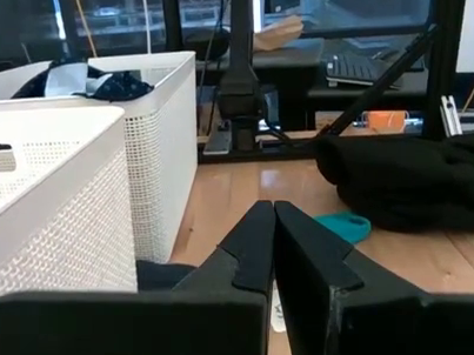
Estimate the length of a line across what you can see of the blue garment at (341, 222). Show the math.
True span ≈ 6.2 cm
Opposite edges: (327, 215), (367, 235)
Apparent span = √((367 - 327)² + (235 - 215)²) = 45 px
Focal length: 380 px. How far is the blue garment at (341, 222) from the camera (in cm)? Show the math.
Distance = focal length × true span / apparent span = 380 × 6.2 / 45 = 52.4 cm
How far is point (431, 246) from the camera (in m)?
0.475
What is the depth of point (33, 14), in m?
2.992
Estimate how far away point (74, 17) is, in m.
3.012
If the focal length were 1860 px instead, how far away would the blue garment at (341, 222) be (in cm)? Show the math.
Distance = focal length × true span / apparent span = 1860 × 6.2 / 45 = 256.3 cm
